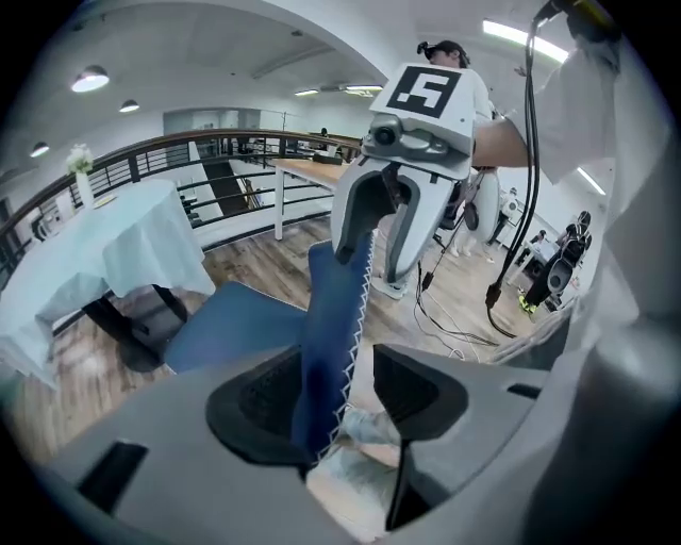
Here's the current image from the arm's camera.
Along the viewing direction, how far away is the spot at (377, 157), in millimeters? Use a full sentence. The distance between the lens and the spot at (377, 157) is 134 millimeters.
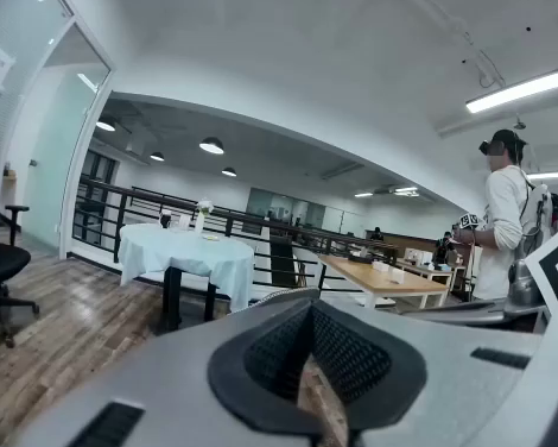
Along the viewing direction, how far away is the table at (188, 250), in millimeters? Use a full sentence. The distance between the lens and the table at (188, 250) is 1070 millimeters.
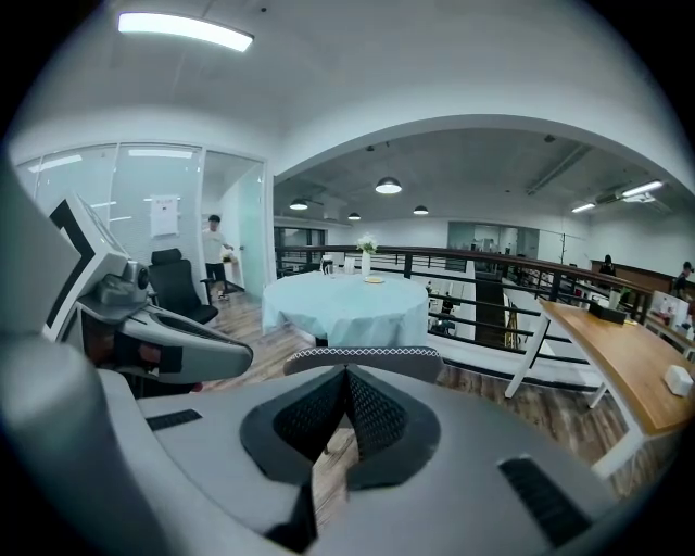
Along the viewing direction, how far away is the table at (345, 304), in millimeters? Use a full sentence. The distance between the lens and the table at (345, 304) is 682 millimeters.
